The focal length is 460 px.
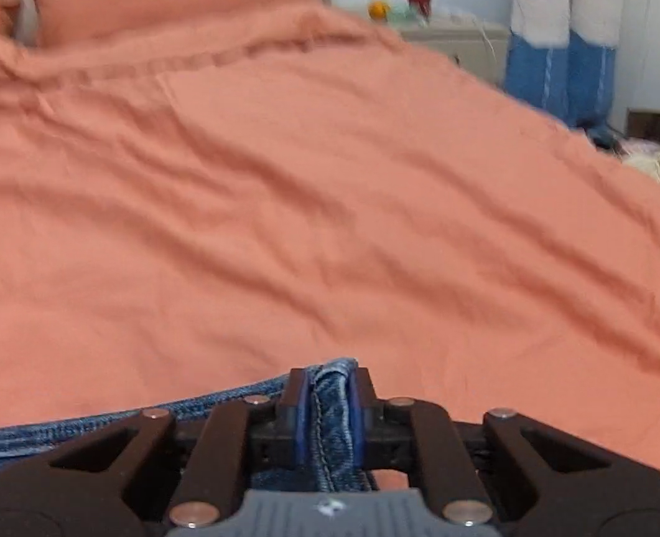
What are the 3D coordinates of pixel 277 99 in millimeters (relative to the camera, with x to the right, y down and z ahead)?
(-57, -183, 477)

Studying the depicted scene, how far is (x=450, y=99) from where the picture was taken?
498mm

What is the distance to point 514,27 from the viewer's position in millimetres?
1225

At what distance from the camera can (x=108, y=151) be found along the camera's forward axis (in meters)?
0.406

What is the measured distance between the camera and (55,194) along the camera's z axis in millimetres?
353

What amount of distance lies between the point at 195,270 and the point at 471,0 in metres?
1.594

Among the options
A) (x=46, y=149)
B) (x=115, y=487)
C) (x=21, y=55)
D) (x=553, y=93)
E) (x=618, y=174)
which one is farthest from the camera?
(x=553, y=93)

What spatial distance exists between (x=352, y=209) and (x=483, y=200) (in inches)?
3.90

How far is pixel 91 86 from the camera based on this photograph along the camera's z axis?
58.0 centimetres

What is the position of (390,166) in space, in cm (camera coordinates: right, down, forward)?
(4.8, -8.1, 35.9)

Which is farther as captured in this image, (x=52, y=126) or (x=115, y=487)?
(x=52, y=126)

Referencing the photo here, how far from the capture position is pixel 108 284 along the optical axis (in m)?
0.273

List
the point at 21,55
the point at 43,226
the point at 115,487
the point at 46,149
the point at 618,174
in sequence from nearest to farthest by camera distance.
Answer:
the point at 115,487
the point at 43,226
the point at 618,174
the point at 46,149
the point at 21,55

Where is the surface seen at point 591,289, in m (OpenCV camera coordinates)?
(0.163, 0.013, 0.255)

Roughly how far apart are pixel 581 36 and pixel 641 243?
53.77 inches

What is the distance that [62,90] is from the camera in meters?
0.579

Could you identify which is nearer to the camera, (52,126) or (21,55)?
(52,126)

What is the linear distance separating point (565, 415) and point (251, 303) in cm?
17.8

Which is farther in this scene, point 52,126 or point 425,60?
point 425,60

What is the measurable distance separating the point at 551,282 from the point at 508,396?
87 millimetres

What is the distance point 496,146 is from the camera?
393 millimetres

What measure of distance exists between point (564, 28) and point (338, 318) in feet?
4.621

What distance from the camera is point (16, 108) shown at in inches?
21.63
